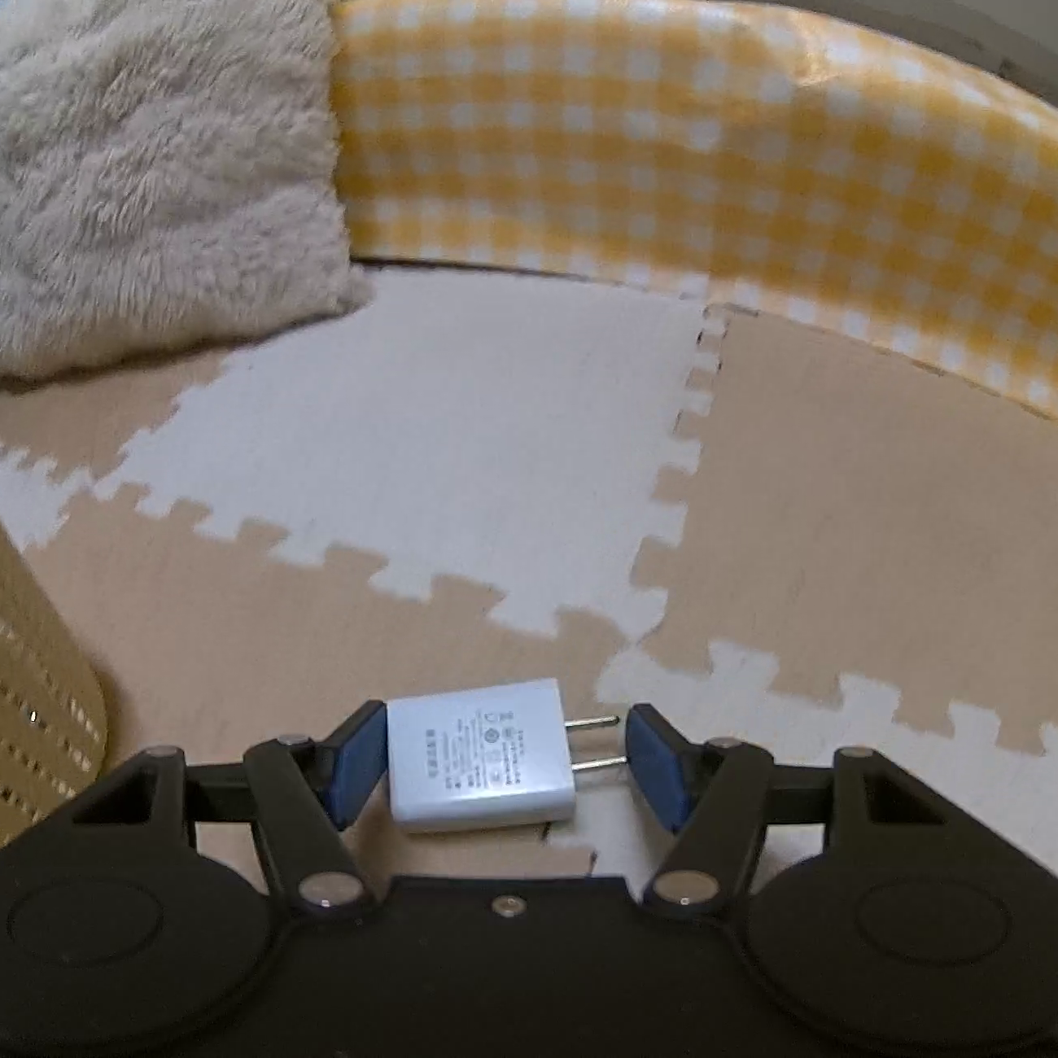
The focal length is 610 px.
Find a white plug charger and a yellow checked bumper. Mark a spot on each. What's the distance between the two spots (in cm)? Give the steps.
White plug charger: pixel (481, 766), depth ~ 13.4 cm
Yellow checked bumper: pixel (745, 163), depth ~ 28.7 cm
Difference in the image plane ~ 32.3 cm
Depth difference = 28.7 - 13.4 = 15.3 cm
Distance = sqrt(difference in the image plane**2 + depth difference**2) = sqrt(32.3**2 + 15.3**2) = 35.7 cm
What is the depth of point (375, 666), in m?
0.197
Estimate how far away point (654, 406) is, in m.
0.295
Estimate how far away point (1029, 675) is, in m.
0.177
